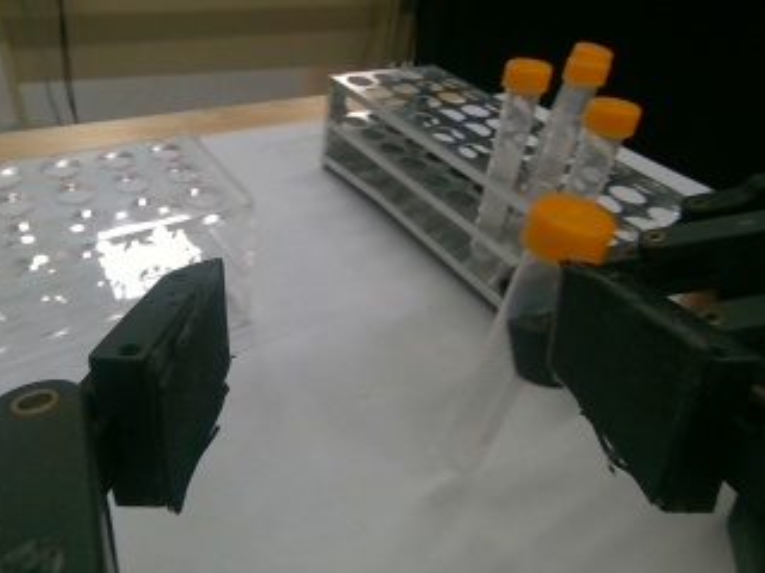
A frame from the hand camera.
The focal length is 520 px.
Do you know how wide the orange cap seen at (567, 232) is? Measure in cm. 2.0 cm
